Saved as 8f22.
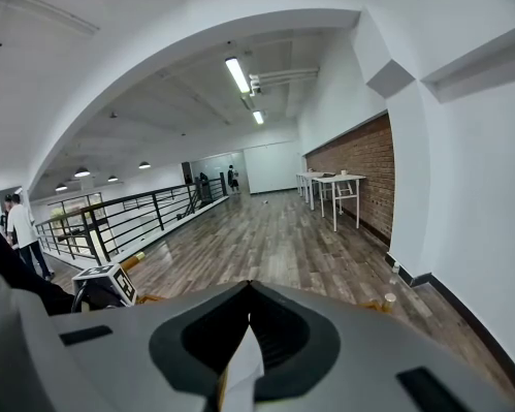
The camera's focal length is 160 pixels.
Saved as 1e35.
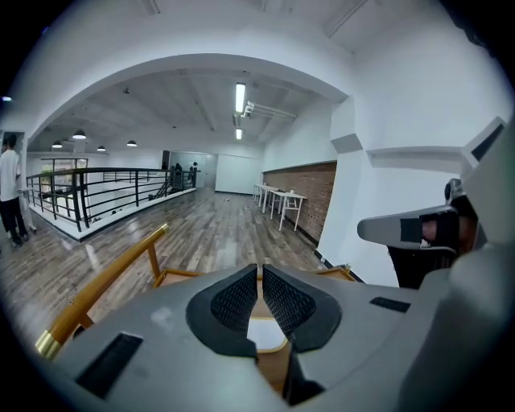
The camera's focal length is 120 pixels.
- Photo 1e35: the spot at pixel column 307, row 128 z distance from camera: 2.23 m.
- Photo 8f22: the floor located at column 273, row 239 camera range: 2.29 m.
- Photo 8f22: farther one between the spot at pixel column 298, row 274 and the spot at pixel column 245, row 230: The spot at pixel column 245, row 230.
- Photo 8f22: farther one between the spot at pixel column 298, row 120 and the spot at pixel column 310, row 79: The spot at pixel column 298, row 120.
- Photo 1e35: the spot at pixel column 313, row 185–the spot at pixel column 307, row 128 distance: 1.24 m.
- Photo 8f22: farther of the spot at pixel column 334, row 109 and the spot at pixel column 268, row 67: The spot at pixel column 268, row 67.
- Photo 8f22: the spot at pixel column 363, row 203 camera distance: 2.05 m.
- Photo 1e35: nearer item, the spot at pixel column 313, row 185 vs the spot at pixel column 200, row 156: The spot at pixel column 313, row 185.
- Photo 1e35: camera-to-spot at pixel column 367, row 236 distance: 0.11 m.
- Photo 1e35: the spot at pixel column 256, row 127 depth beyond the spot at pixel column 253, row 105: 1.93 m.
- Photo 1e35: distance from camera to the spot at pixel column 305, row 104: 2.29 m.
